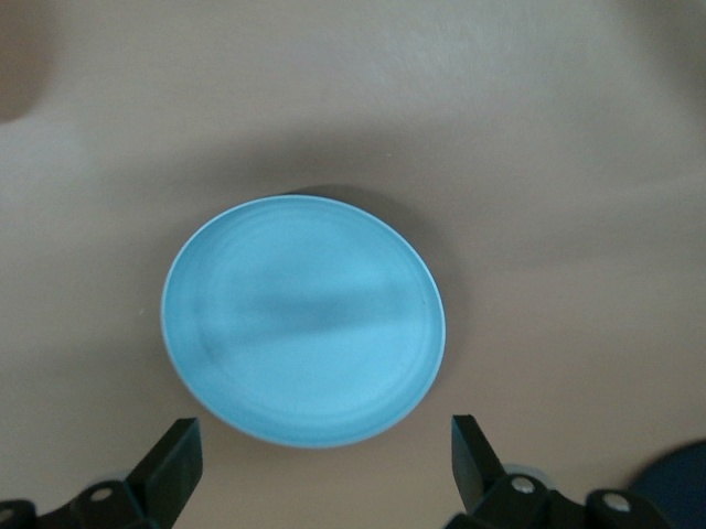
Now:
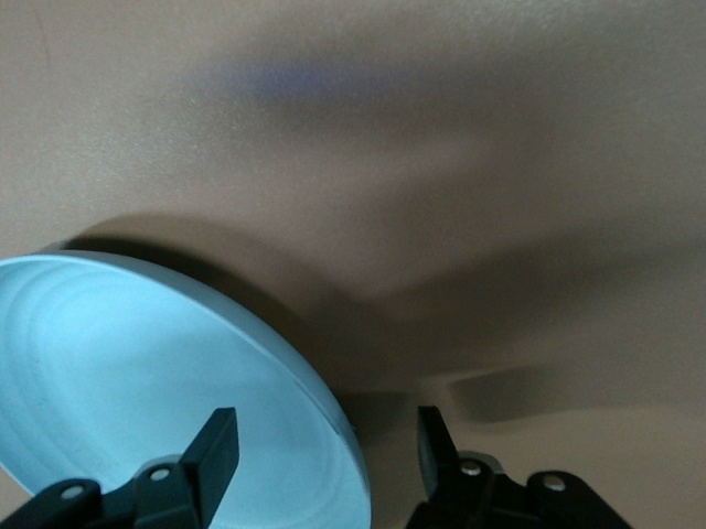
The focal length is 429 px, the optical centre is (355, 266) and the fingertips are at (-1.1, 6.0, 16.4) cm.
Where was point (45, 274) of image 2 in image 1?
[279, 209]
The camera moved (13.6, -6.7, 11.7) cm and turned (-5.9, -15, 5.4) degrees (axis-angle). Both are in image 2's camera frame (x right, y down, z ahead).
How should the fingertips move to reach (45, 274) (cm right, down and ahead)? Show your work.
In image 1: (279, 209)
Lens distortion: small
Corrected for the turn = (279, 209) rotated by (5.9, 15, -5.4) degrees = (385, 166)
Disparity in x = 385 - 45 = 340 px
Pixels from centre = 385 - 355 = 30 px
Depth = (focal length * move right - pixels from centre * move ahead) / disparity = (429 * 13.6 - 30 * 11.7) / 340 = (5834.4 - 351) / 340 = 5483.4 / 340 = 16.1 cm
Right of the camera: about -11.8 cm
Down from the camera: about 0.3 cm
From the fingertips = (right, down, depth) - fingertips = (-11.8, 0.3, 16.1) - (-1.1, 6.0, 16.4) = (-10.7, -5.7, -0.3) cm
Between the fingers? no
